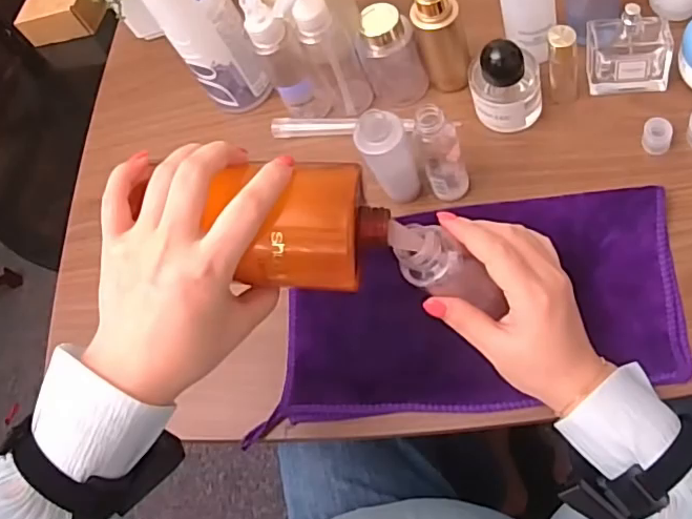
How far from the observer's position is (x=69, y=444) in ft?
0.969

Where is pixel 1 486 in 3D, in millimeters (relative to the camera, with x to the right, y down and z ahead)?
(-182, 125, 292)

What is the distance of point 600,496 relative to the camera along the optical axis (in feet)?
1.266

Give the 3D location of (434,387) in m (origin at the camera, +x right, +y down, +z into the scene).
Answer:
(0.060, 0.089, 0.437)

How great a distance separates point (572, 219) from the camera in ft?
1.476

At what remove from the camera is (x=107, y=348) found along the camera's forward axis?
310 millimetres

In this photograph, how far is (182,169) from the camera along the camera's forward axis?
0.308 meters

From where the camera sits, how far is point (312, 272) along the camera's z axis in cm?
32.8

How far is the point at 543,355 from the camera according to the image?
363mm

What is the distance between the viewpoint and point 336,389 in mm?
451

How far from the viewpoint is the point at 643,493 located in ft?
1.135
